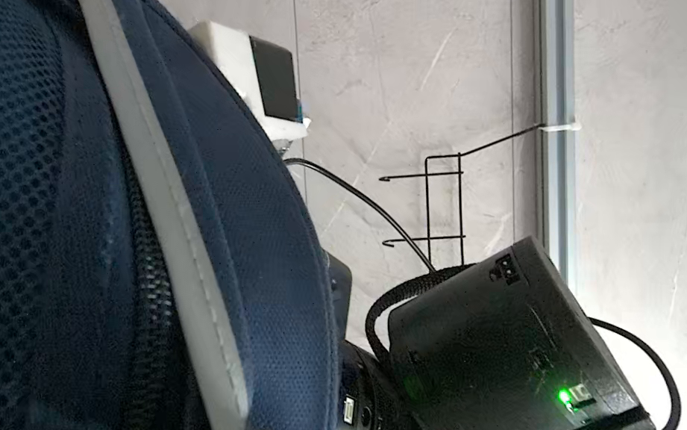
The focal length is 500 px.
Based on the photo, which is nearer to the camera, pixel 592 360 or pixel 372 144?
pixel 592 360

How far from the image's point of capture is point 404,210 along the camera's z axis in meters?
0.679

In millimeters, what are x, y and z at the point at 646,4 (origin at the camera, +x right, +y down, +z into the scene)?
(325, -221, 628)

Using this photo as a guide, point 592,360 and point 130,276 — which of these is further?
point 592,360

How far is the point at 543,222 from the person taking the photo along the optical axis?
26.24 inches

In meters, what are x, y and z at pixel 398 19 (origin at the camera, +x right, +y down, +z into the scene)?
(0.063, -0.227, 0.637)

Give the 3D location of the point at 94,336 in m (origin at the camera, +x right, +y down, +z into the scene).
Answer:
(-0.045, 0.020, 0.084)

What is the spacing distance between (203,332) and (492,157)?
62.0 centimetres

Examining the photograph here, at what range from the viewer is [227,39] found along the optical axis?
0.155 metres

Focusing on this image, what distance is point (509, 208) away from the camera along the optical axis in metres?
0.678

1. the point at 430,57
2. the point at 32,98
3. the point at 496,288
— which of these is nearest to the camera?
the point at 32,98

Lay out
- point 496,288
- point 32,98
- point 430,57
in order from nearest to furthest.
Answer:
point 32,98
point 496,288
point 430,57

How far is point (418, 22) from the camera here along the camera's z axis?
638mm

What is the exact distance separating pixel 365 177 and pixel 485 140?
150 mm

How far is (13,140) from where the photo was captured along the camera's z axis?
82 millimetres

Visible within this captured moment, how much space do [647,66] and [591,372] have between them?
0.564 m

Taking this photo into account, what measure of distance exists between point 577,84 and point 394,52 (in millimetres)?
208

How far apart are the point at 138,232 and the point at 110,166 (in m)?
0.014

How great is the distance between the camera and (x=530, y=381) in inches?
7.07

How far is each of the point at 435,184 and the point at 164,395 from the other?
60.6 centimetres

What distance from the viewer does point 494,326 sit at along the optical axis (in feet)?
0.574

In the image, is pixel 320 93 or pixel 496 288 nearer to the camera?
pixel 496 288

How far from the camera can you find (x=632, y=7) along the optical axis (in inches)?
24.75
